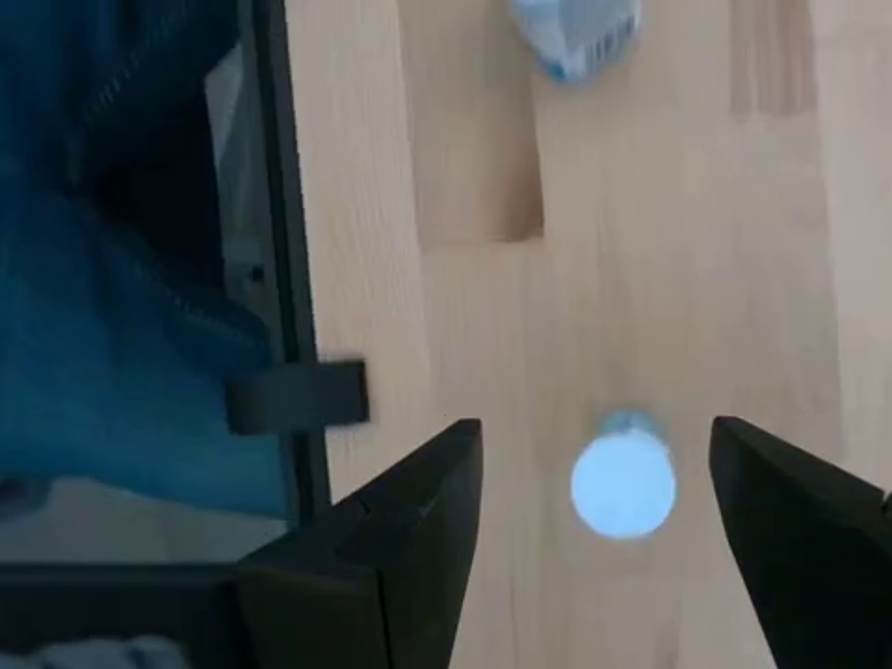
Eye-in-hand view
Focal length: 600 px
> Figure out if the end effector must move up or down in its own image frame to point at the white bottle seen at (578,30).
Up.
> In this picture, how far from the camera is the white bottle seen at (578,30) in centimeters?
17.7 cm.
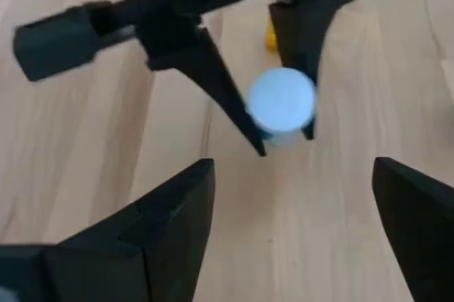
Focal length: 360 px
> Figure out if the end effector must move up or down in its own image frame to point at the white cap seen at (283,90).
Up.
> In this picture, how far from the camera is the white cap seen at (283,90) in centimeters?
14.1 cm.
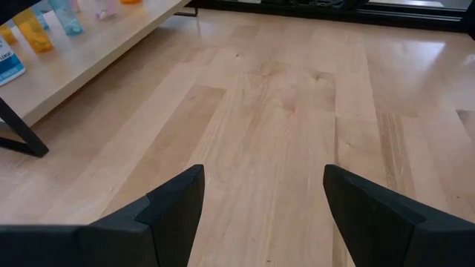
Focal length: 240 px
> Figure out if the end effector must move up or down in its own image frame to point at the bottle seen at (25,19).
Up.
> In this picture, how far from the camera is the bottle seen at (25,19) in centimeters?
28.4 cm.
